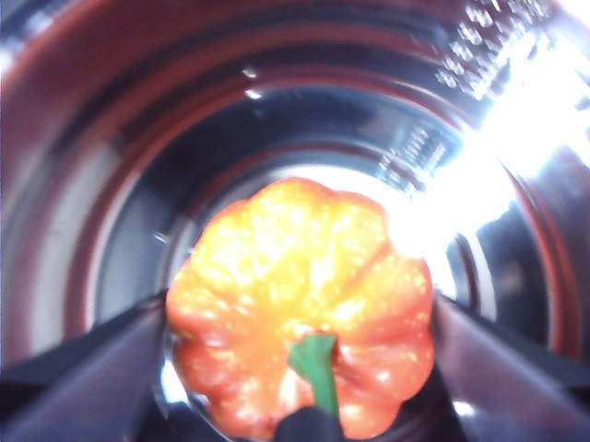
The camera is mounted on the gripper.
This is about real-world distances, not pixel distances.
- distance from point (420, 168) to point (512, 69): 64 mm
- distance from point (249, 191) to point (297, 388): 120 mm
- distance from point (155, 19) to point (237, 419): 131 mm
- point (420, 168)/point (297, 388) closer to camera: point (297, 388)
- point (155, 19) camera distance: 143 mm
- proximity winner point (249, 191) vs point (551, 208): point (551, 208)
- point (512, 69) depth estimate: 135 mm
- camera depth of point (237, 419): 114 mm
